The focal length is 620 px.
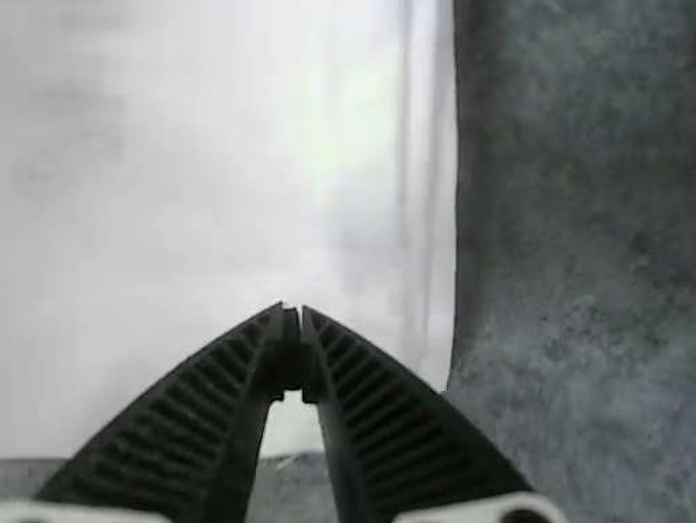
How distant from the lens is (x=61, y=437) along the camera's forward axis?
17.9 centimetres

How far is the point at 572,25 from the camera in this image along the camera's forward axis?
132mm

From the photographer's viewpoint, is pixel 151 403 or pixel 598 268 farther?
pixel 598 268

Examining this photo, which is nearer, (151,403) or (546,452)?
(151,403)

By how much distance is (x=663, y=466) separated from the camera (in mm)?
160

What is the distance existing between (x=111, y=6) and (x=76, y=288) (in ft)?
0.238

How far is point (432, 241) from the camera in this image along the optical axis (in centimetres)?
14.9

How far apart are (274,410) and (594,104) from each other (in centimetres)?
11.0

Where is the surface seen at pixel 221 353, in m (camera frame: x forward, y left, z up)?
(0.115, 0.024, -0.017)

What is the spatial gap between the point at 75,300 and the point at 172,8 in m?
0.080

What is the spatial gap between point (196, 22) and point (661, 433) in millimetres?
150

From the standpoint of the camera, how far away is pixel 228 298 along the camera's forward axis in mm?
160

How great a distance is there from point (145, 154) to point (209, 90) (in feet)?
0.076

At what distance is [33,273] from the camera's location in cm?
16.5

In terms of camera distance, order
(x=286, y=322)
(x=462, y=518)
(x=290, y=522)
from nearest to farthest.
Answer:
(x=462, y=518) → (x=286, y=322) → (x=290, y=522)

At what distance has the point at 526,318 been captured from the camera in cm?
15.2

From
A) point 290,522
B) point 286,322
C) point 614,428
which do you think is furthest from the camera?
point 290,522

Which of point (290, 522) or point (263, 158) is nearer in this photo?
point (263, 158)

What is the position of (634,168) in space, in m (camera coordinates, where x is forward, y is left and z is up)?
(0.139, -0.064, 0.021)

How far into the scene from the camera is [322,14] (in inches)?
5.42

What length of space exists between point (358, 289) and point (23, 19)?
104 millimetres

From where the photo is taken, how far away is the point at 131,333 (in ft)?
0.547

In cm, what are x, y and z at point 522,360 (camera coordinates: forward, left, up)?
(15.6, -4.3, -2.4)
